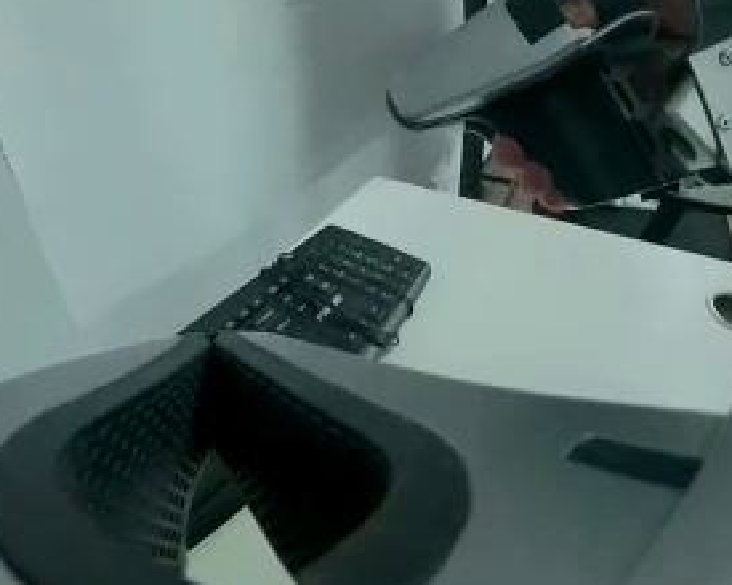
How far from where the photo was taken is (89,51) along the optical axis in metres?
0.33

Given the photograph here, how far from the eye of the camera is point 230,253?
2.331 feet

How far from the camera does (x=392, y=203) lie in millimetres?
599

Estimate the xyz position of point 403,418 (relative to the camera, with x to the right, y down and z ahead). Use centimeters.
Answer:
(0.8, 2.4, 8.4)

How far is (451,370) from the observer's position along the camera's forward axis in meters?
0.42

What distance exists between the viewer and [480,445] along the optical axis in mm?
78

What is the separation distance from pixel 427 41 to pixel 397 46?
0.647 ft

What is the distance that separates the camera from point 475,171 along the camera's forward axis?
73.8 centimetres

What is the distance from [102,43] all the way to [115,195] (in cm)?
21.1

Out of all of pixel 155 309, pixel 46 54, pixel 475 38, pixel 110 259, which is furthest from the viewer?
pixel 155 309

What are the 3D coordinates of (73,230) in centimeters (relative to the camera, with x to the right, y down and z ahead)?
(-37.0, -5.9, 42.8)

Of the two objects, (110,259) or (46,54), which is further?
(110,259)

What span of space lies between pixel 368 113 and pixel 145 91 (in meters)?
0.61

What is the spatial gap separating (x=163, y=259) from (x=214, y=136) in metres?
0.21

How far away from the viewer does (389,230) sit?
1.823 ft

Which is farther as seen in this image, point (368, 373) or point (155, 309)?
point (155, 309)

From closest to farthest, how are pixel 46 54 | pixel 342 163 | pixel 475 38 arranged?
pixel 475 38
pixel 46 54
pixel 342 163

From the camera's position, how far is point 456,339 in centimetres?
44.7

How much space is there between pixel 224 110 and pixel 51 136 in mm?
285

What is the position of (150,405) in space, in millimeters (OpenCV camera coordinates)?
(-44, 27, 83)

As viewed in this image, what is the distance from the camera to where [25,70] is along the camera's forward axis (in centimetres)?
27.8

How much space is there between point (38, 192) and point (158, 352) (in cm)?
44.2

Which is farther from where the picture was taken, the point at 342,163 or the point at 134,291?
the point at 342,163
